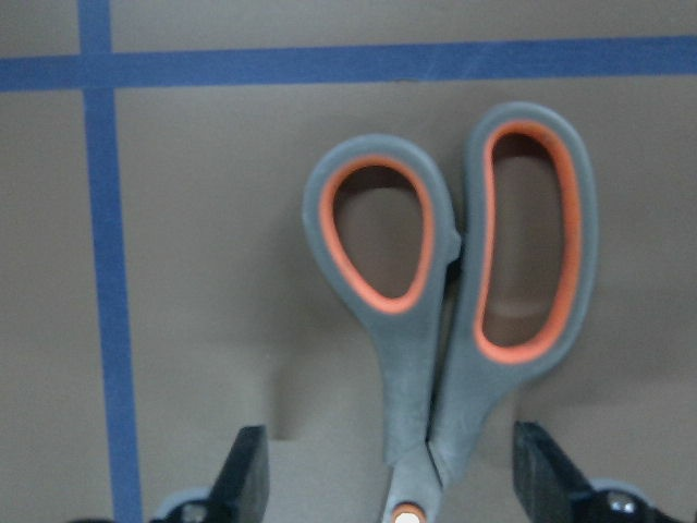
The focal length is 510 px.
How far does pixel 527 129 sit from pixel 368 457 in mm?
107

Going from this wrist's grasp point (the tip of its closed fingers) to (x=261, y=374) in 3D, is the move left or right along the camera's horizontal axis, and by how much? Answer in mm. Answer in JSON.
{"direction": "left", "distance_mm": 39}

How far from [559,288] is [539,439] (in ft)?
0.138

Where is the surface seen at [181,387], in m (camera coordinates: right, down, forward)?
(-0.053, 0.039, 0.159)

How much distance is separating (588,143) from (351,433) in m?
0.109

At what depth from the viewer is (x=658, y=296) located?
0.142 meters

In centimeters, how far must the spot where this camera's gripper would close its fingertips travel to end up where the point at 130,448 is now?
8.4

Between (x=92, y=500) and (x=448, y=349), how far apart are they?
0.128m

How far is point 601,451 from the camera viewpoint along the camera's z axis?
0.488ft

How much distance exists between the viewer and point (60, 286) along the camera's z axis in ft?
0.522

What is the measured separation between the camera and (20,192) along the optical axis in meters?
0.157

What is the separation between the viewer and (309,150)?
0.147 m

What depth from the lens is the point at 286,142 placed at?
147 mm

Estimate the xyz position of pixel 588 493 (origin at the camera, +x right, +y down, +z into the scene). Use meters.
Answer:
(0.053, 0.051, 0.112)

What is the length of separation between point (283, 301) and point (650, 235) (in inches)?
4.18

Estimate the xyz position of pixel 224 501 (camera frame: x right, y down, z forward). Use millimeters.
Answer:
(-28, 53, 113)

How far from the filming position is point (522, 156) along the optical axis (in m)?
0.141

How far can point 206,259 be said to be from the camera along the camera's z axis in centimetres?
15.3

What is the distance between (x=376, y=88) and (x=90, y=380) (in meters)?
0.127

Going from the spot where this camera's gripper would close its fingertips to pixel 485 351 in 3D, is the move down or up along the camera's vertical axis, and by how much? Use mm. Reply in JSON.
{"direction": "up", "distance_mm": 33}

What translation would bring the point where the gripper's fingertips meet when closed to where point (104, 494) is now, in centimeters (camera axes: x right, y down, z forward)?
(-9.4, 1.9, 0.6)

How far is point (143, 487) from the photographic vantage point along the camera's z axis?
0.541ft
